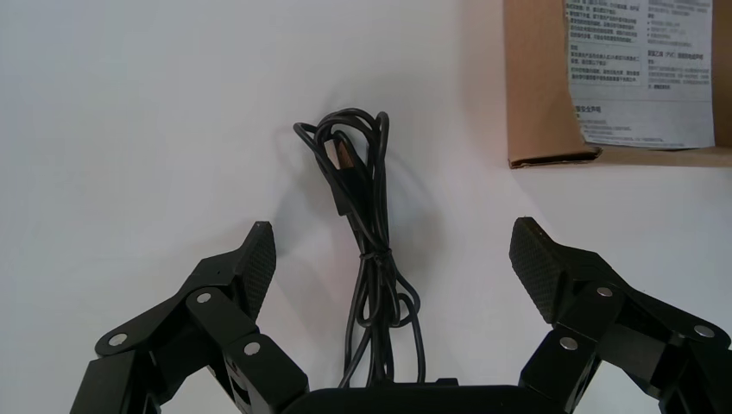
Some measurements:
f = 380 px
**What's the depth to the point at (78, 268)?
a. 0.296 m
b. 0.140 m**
b. 0.140 m

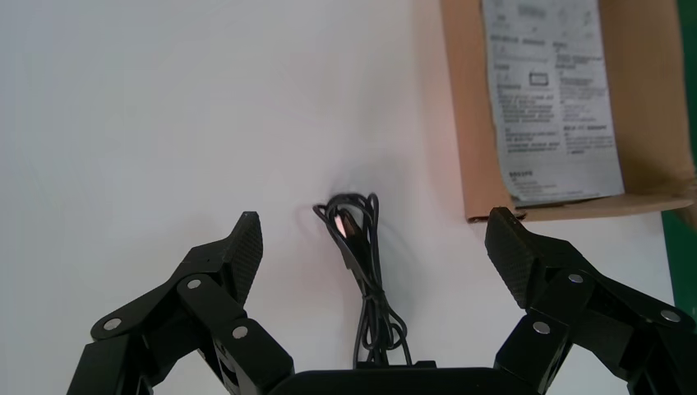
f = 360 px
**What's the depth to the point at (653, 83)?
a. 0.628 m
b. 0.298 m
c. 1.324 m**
b. 0.298 m

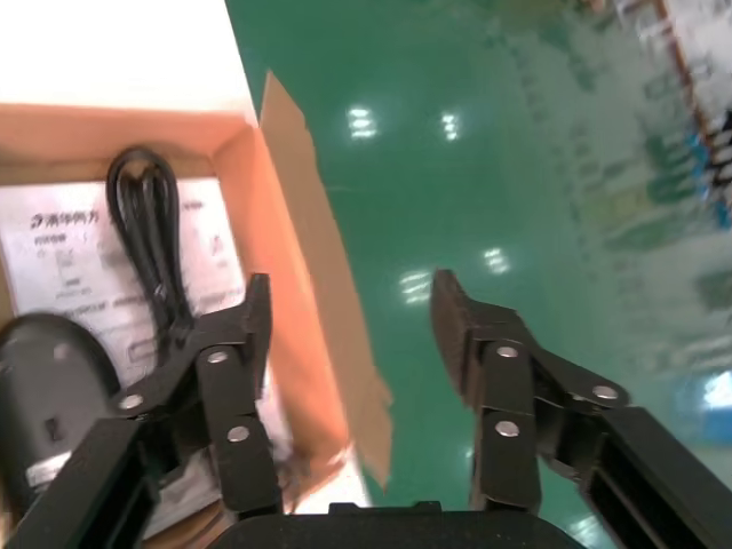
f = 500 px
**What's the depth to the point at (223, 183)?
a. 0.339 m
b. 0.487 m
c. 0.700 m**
a. 0.339 m

